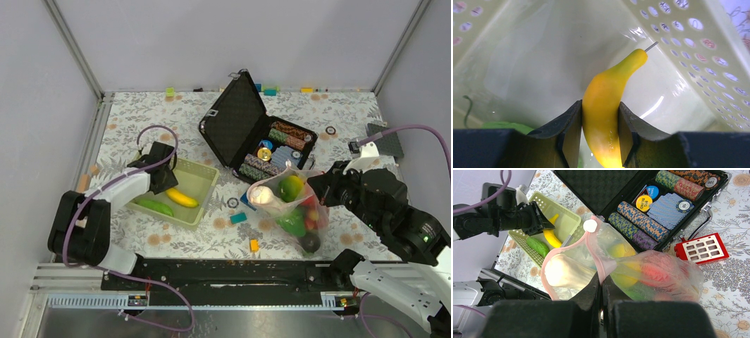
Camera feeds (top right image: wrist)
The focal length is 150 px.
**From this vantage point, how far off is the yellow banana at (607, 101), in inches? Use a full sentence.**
Seen from the camera, the yellow banana at (607, 101) lies at a depth of 4.6in.

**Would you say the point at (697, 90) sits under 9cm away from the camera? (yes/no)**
No

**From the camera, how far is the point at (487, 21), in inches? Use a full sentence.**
The camera sees the point at (487, 21) at a depth of 5.0in.

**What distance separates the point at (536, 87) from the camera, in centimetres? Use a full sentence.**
The range from the camera to the point at (536, 87) is 15.3cm.

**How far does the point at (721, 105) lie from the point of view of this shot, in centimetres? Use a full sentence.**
The z-distance from the camera to the point at (721, 105) is 14.6cm.

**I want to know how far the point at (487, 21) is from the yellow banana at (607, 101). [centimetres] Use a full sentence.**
A straight line from the point at (487, 21) to the yellow banana at (607, 101) would be 12.2cm long.

